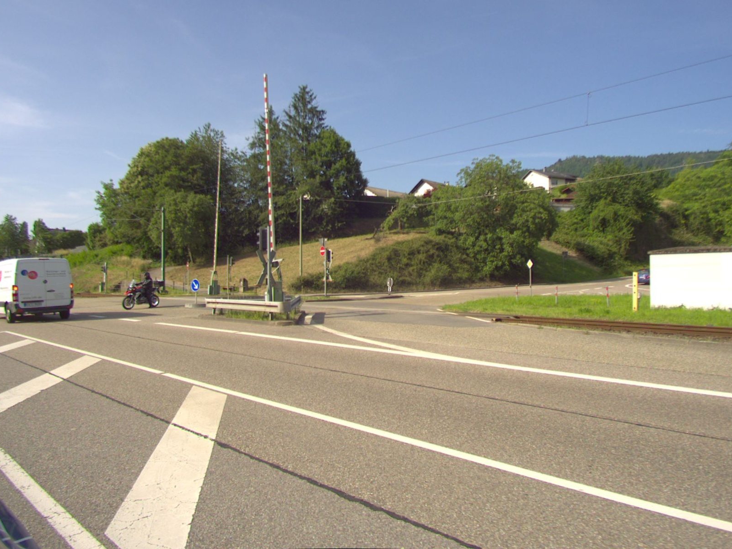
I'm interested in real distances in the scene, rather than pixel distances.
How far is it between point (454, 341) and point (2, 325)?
590 inches

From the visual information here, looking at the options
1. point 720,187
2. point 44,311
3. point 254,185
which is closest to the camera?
point 44,311

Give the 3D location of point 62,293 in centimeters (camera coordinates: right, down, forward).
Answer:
(-1066, 63, 1564)

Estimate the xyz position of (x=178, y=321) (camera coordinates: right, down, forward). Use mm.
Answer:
(-6281, 1532, 15035)

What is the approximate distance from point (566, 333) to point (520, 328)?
1282 mm

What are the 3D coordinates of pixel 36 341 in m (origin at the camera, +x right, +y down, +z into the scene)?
(-7.87, 1.55, 10.59)

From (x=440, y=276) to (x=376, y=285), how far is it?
7.69 metres

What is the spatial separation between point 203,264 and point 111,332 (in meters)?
43.5

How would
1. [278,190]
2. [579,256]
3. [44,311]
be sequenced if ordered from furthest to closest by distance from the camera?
[579,256], [278,190], [44,311]

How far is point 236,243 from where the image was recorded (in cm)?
6203

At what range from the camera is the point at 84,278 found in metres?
16.3

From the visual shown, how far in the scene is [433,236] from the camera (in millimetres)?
53126

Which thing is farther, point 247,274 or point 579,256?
point 579,256

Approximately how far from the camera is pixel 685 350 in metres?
8.56

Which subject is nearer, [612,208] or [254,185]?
[254,185]

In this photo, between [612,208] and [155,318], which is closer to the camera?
[155,318]

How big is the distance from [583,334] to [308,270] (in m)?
35.6

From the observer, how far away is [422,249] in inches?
1905

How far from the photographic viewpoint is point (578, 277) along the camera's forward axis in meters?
61.7

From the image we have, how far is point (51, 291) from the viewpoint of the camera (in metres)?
15.4

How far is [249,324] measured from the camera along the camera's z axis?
1349cm

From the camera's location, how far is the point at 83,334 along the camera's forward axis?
11.8 meters

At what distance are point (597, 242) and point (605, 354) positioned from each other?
67017 millimetres
